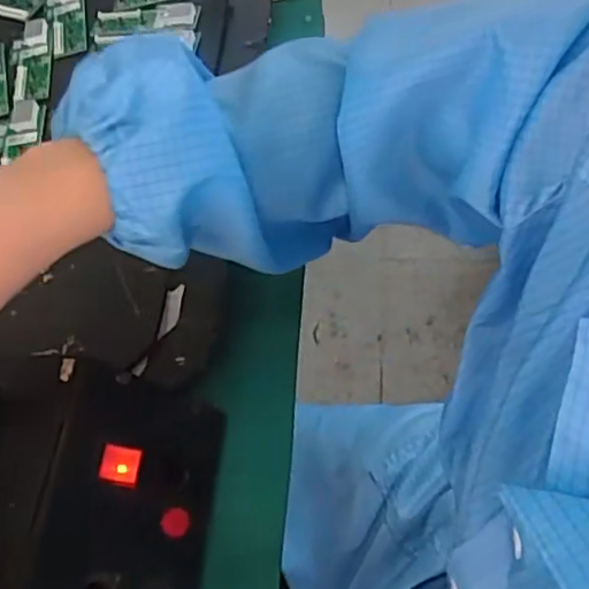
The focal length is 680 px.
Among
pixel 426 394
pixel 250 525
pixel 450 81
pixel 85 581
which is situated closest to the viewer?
pixel 450 81

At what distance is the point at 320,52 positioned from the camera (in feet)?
1.203

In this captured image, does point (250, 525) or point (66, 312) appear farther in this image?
point (66, 312)

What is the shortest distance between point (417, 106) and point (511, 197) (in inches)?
2.50

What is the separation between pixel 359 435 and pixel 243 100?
1.232 feet

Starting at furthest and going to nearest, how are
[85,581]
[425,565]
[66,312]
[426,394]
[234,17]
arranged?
[426,394]
[234,17]
[425,565]
[66,312]
[85,581]

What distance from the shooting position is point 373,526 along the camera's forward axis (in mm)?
573

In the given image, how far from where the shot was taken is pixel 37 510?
354 millimetres

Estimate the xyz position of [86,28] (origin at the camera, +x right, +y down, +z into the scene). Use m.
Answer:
(-0.192, -0.248, 0.624)

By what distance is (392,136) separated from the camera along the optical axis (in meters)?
0.341

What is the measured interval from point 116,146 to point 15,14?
446 mm

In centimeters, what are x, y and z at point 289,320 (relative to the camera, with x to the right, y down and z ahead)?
(-0.3, 1.6, 46.0)

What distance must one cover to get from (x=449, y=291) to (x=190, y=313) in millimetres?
895

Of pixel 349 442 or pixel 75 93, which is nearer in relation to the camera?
pixel 75 93

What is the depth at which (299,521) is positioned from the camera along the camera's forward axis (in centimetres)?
60.6

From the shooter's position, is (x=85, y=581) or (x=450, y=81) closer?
(x=450, y=81)

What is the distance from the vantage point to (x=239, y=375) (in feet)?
1.482

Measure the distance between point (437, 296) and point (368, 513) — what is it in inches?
29.41

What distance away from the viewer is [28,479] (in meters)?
0.356

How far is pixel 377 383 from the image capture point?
1299mm

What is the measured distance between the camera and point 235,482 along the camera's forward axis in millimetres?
423

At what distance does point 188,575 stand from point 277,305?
0.169m

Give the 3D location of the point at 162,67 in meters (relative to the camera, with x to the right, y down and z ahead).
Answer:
(-0.058, -0.101, 0.299)
